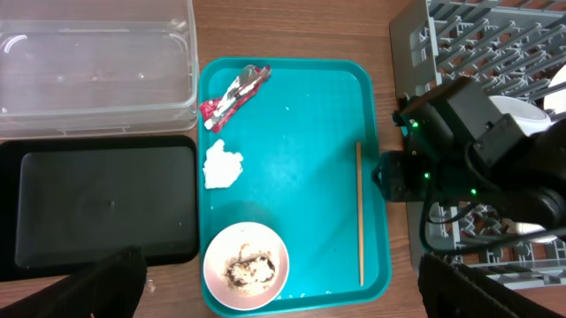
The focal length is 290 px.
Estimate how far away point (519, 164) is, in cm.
21.9
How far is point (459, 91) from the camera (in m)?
0.246
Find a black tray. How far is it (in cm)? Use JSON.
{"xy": [99, 193], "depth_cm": 43.1}
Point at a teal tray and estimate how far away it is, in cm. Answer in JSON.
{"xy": [295, 129], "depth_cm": 49.6}
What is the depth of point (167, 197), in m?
0.445
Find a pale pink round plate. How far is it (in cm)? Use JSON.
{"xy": [250, 233], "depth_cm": 43.4}
